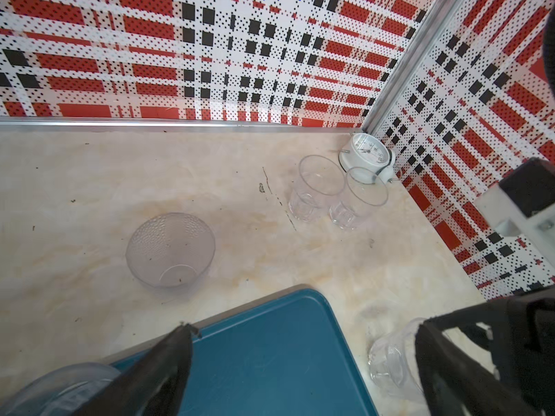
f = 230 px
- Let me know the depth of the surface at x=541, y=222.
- The surface at x=541, y=222 sits about 12.7 centimeters away.
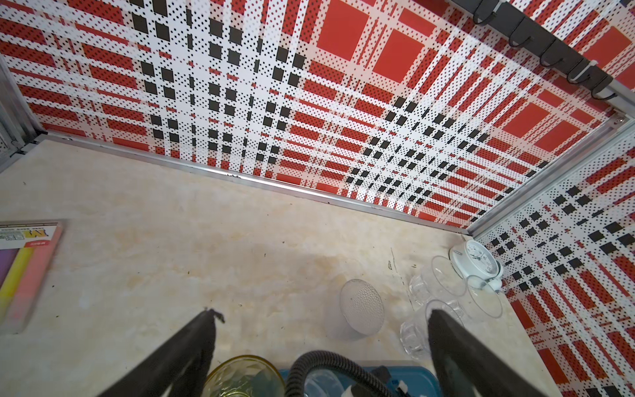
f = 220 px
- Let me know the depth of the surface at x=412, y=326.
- The surface at x=412, y=326 sits about 45.7 centimeters away.
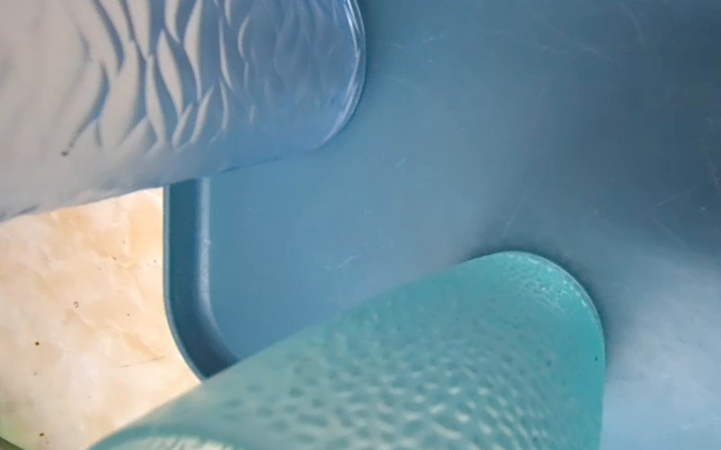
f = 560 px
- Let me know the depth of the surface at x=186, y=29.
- The surface at x=186, y=29 sits about 13.5 centimeters away.
